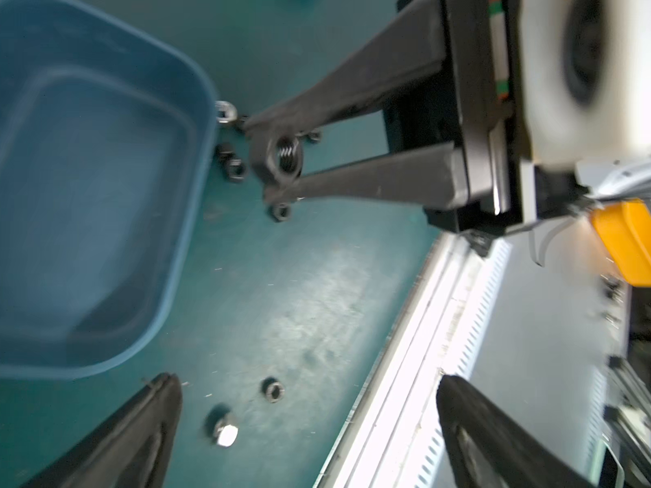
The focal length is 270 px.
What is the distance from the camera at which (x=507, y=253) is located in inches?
20.78

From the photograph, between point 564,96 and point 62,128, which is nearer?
point 564,96

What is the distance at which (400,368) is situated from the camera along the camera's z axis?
0.364m

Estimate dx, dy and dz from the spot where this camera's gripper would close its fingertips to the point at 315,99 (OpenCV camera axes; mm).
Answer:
(2, -98, 3)

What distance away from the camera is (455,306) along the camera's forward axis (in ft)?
1.423

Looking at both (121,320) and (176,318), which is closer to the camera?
(121,320)

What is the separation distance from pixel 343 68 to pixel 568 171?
0.086 m

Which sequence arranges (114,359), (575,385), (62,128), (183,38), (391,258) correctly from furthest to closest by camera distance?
(575,385)
(391,258)
(183,38)
(62,128)
(114,359)

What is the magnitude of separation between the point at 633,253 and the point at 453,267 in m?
0.600

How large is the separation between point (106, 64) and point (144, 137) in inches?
2.67

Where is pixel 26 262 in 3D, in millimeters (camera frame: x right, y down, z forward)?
(-232, 13, 198)

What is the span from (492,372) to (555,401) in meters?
0.187

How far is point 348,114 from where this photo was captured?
0.376 feet

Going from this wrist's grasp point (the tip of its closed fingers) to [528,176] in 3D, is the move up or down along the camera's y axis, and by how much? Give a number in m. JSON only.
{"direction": "up", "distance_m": 0.070}

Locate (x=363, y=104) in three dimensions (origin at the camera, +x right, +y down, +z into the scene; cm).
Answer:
(1.5, -5.2, 10.8)

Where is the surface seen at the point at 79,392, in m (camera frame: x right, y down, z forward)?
(-0.192, 0.109, 0.204)

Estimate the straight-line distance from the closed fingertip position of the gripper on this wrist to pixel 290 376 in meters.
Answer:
0.214

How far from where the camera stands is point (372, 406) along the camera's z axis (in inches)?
13.18

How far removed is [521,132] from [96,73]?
335mm

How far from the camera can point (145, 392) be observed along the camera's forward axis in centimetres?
8.0

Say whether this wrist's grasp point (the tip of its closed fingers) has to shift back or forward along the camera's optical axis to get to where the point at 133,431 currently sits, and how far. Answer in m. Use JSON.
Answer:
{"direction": "back", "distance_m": 0.027}

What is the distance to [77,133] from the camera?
0.739 ft

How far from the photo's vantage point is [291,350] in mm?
296

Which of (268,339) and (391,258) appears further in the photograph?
(391,258)

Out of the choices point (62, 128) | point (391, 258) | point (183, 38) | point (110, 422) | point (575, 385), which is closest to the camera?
point (110, 422)

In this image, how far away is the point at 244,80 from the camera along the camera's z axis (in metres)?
0.318

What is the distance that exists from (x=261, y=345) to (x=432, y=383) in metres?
0.247
